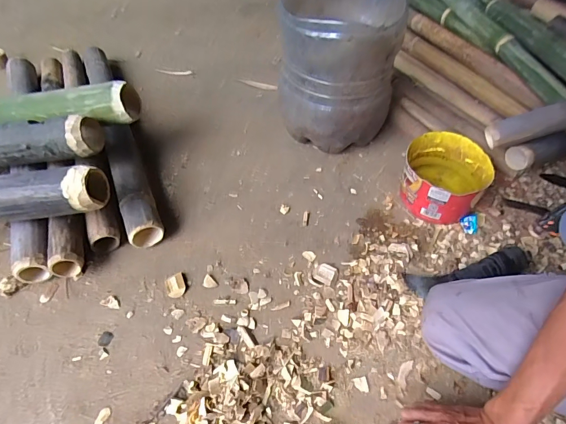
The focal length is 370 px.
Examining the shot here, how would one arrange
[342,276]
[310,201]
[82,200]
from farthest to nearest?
[310,201] > [342,276] > [82,200]

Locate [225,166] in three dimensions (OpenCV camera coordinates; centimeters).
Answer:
(-11.5, -9.3, 77.2)

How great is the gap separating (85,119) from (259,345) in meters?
0.471

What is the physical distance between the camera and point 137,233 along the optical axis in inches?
24.25

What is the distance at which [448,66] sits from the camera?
85.2 cm

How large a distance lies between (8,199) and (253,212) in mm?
364

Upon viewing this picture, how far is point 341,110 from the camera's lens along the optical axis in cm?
68.3

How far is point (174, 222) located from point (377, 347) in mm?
408

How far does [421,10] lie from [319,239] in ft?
2.212

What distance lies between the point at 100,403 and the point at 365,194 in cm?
54.1

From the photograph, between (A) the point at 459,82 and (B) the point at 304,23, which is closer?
(B) the point at 304,23

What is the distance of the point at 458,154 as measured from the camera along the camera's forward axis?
27.03 inches

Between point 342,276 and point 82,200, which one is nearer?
point 82,200

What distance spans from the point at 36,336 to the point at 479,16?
3.311 feet

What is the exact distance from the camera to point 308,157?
2.560 feet

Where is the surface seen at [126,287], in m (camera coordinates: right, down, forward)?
(-0.247, 0.121, 0.605)

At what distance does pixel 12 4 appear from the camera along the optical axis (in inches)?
47.61

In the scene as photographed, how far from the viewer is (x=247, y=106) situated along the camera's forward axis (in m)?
0.905

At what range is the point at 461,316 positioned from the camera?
45.7 cm

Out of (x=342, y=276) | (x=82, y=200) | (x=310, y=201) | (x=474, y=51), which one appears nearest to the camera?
(x=82, y=200)

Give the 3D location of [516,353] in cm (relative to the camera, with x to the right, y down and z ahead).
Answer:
(27.9, 17.0, 41.6)

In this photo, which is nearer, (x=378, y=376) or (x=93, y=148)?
(x=378, y=376)

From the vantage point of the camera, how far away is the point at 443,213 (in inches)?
25.39
